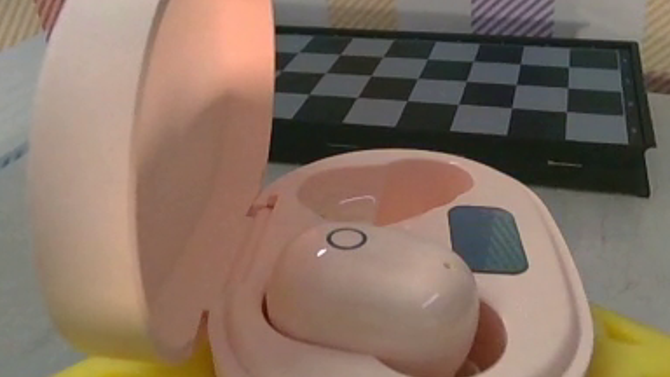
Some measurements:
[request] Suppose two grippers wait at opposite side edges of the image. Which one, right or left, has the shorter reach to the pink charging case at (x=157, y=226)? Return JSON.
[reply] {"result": "left"}
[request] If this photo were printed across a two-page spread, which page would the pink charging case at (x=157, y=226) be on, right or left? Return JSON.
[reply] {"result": "left"}
